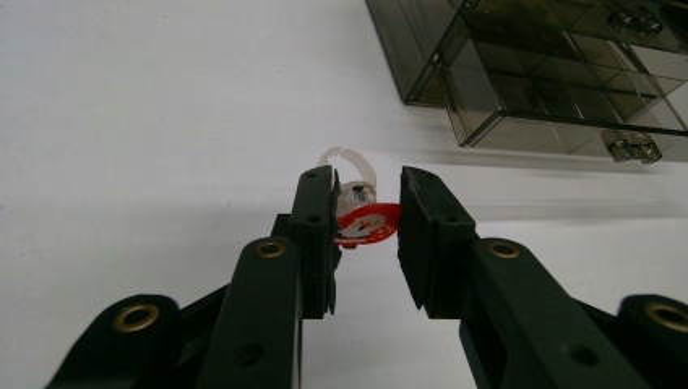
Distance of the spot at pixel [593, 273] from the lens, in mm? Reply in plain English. The estimated depth of the spot at pixel [593, 273] from the camera is 215 mm.
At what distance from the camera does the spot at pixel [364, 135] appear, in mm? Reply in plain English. In camera coordinates, the spot at pixel [364, 135] has a depth of 218 mm.
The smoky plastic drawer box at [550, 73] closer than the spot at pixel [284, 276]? No
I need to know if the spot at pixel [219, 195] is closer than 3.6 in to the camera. No
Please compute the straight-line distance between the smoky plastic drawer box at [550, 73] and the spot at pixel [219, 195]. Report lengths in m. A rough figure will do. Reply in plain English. As the crow flies, the smoky plastic drawer box at [550, 73] to the spot at pixel [219, 195] is 0.23 m.
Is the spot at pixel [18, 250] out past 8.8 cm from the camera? Yes
